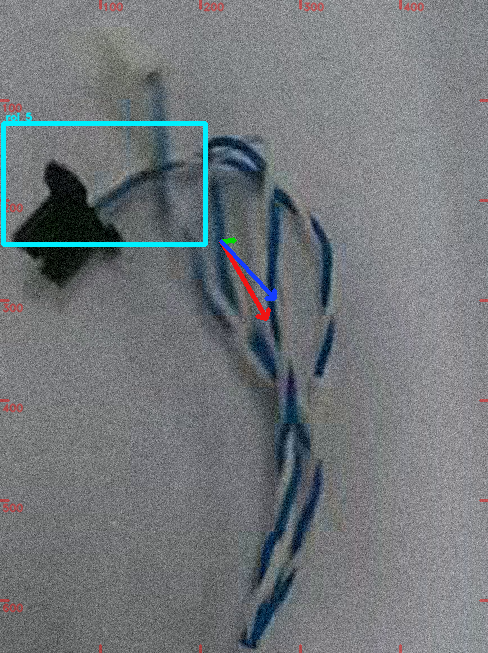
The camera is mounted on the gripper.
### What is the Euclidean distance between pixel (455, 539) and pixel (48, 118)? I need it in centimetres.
7.8 cm

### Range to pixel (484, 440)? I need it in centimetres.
12.1 cm

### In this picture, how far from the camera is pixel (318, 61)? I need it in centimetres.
11.6 cm

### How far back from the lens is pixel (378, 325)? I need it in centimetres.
11.9 cm

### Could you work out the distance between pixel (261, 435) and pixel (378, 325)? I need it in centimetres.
2.1 cm

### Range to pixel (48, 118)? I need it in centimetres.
11.3 cm

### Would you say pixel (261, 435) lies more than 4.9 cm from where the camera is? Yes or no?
Yes

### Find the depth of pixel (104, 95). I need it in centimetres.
11.4 cm

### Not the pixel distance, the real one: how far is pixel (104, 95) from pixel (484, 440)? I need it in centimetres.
6.8 cm

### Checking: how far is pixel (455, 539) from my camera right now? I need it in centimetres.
12.1 cm

